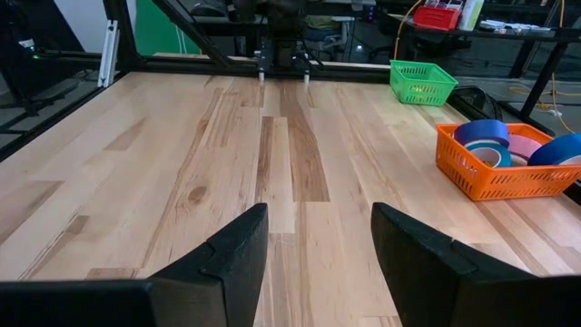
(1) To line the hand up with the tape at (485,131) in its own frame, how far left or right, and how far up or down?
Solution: It's 22.5 centimetres right and 3.5 centimetres down.
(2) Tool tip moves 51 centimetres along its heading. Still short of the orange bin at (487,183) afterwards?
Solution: no
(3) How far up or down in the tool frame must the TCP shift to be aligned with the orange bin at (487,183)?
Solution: Move 8.3 centimetres down.
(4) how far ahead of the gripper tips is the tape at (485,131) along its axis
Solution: 26.1 centimetres from the fingertips.
